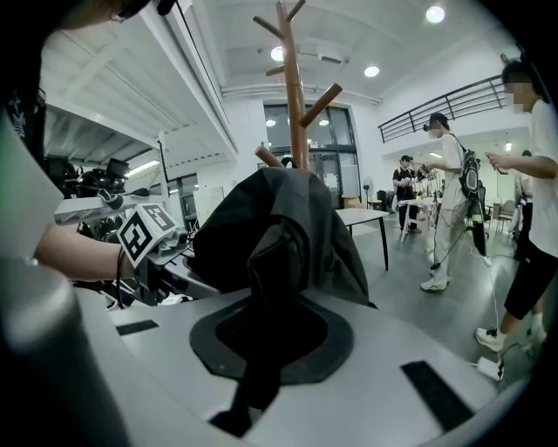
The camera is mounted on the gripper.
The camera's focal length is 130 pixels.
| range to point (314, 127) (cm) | 426.8 |
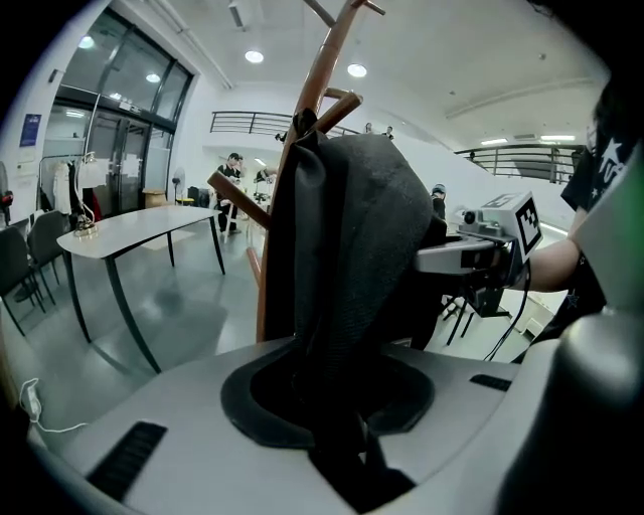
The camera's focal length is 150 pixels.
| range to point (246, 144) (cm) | 382.7 |
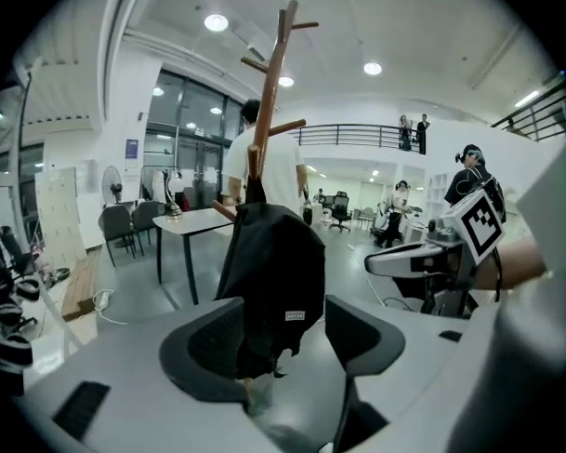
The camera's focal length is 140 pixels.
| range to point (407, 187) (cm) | 277.5 |
